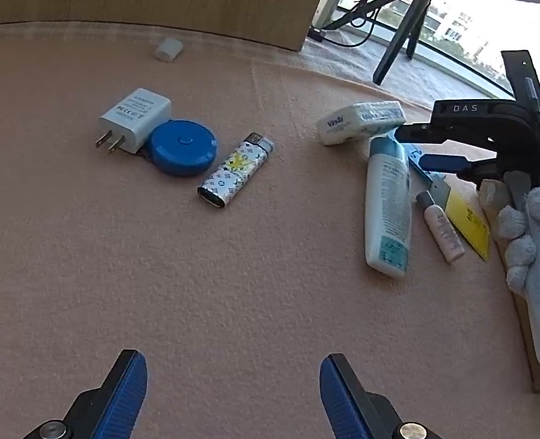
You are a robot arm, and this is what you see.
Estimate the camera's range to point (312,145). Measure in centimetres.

Approx. 33.4 cm

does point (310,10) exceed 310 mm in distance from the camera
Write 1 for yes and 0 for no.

1

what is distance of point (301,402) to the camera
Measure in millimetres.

Approx. 200 mm

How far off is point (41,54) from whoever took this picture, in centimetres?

Approx. 29.2 cm

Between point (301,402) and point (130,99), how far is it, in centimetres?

Approx. 24.3 cm

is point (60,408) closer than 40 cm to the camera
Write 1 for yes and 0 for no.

1

